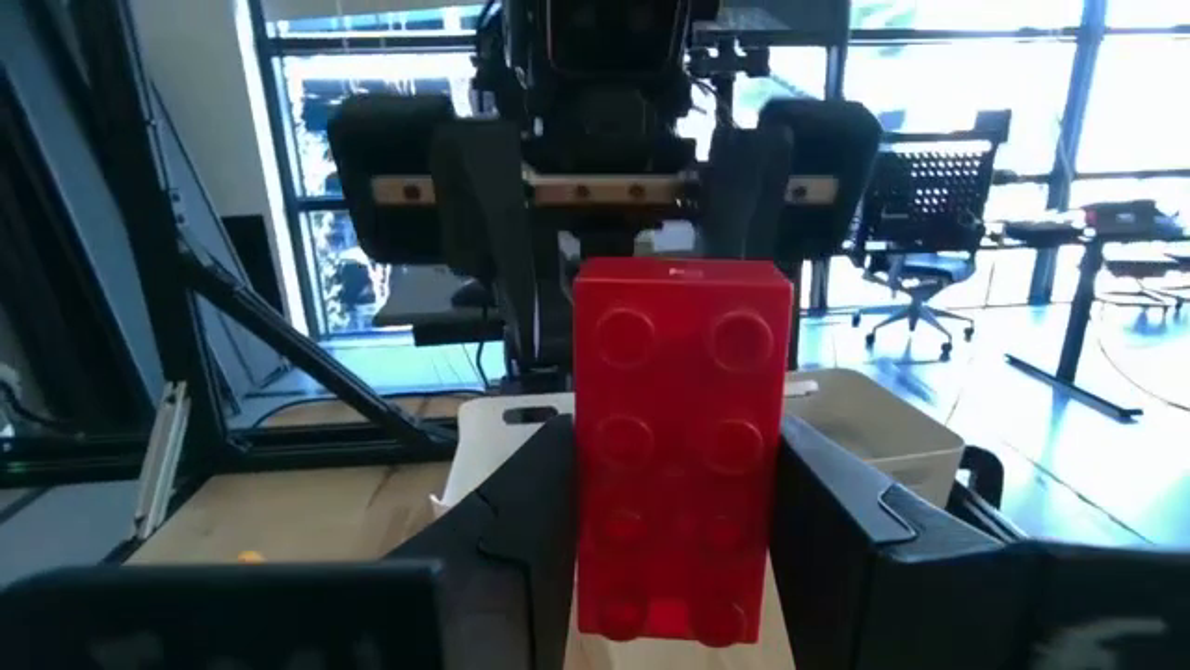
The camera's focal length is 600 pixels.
object width the red block at (679, 319) - 2.9 cm
the red block at (679, 319) length estimate - 6.1 cm
